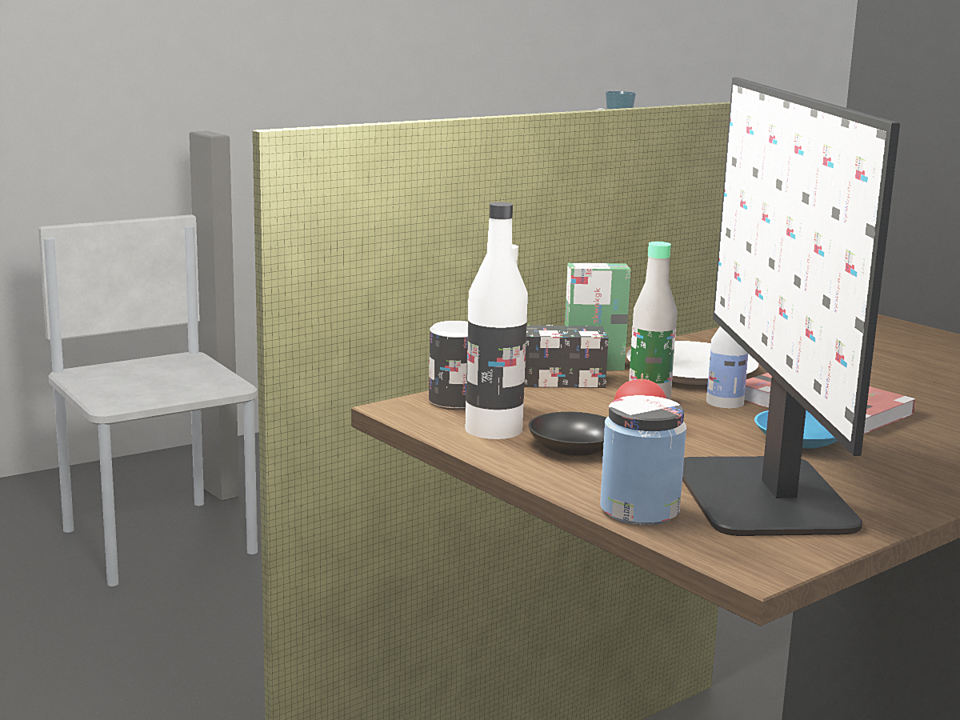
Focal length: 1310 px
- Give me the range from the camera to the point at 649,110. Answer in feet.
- Approximately 7.7 feet.
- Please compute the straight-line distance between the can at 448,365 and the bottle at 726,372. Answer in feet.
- Approximately 1.3 feet.
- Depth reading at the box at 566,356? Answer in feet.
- Approximately 6.2 feet.
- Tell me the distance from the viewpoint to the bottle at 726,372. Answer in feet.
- Approximately 6.0 feet.
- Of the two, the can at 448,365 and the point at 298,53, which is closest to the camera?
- The can at 448,365.
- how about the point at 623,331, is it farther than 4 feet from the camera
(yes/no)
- Yes.
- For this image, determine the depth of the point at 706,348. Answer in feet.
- Approximately 6.8 feet.
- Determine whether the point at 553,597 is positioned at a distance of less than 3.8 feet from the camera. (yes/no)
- No.
